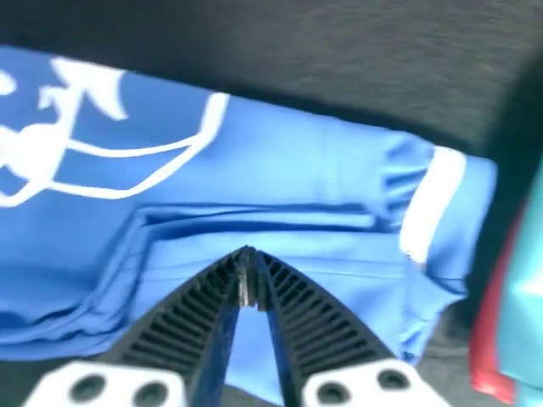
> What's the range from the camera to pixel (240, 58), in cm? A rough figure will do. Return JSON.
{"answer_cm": 17}
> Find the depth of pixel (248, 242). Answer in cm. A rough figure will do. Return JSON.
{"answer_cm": 17}
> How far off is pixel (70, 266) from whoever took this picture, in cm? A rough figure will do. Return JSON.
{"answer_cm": 18}
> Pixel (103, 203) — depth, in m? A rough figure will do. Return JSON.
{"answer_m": 0.17}
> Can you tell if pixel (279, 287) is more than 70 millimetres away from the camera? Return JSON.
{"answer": true}
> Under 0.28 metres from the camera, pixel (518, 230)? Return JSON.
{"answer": true}
